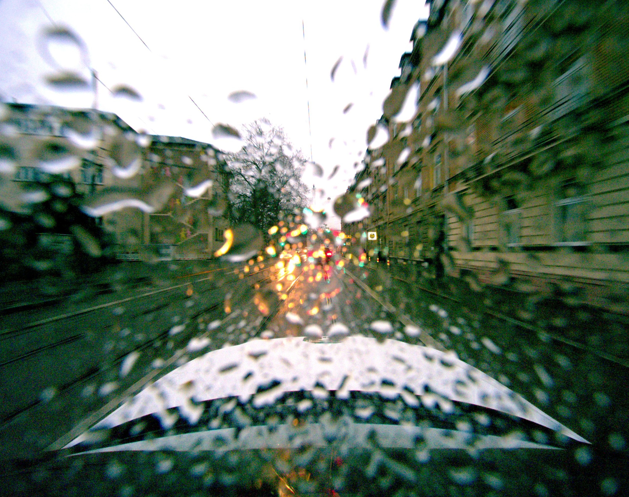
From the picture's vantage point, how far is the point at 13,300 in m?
6.93

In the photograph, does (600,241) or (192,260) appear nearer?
(600,241)

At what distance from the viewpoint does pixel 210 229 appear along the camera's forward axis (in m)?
28.7

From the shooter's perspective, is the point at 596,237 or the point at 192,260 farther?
the point at 192,260

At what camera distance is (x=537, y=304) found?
7436 mm

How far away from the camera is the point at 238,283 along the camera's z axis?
10.6 meters

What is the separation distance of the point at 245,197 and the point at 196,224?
9930 mm

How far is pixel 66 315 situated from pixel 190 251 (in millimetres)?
22277

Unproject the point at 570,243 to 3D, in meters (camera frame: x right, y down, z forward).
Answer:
(7.22, -0.11, 6.76)

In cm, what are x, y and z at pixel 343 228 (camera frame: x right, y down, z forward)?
(467, -358, 4529)

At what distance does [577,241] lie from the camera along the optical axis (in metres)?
6.99

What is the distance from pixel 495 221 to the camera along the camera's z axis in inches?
368

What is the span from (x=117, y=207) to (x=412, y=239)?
27.7 m

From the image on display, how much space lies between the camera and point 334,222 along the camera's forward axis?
45.2m

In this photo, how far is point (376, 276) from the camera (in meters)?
13.3

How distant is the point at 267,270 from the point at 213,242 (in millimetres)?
16528

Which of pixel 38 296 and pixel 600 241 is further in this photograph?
pixel 38 296

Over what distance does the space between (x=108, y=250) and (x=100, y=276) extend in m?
2.43

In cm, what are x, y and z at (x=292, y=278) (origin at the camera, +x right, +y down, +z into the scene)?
(-136, 159, 1198)

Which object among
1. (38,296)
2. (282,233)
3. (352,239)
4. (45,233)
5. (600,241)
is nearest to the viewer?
(600,241)

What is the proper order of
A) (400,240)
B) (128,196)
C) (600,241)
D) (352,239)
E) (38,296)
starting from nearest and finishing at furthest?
(600,241), (38,296), (400,240), (128,196), (352,239)

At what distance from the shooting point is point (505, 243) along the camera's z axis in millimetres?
9095

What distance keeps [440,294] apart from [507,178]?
4.32 meters
